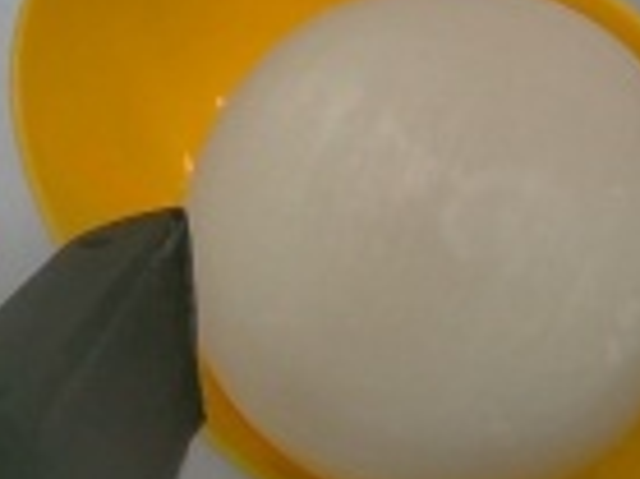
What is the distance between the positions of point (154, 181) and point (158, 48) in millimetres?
22

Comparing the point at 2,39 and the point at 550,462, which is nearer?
the point at 550,462

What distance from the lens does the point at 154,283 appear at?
8.7 centimetres

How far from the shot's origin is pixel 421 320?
4.68 inches

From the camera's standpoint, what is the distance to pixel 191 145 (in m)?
0.173

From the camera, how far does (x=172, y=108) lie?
0.558ft

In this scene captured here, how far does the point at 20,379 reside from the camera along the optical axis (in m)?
0.072

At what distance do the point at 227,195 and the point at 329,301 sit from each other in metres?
0.021

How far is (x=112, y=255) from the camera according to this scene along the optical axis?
89 mm

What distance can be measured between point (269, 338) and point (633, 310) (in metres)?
0.044

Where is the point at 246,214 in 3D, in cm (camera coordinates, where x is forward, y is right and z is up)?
(12.9, -0.9, 0.3)

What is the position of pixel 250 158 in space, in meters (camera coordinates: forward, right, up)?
(0.131, -0.008, 0.010)

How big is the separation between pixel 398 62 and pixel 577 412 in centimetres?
4.9

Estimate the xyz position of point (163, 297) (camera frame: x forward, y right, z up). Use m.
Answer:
(0.089, -0.013, -0.005)

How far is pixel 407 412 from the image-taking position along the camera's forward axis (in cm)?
11.9

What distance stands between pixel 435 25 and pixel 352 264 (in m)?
0.034

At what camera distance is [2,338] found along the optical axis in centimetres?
7.8

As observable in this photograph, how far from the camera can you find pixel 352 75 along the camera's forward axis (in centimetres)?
12.9
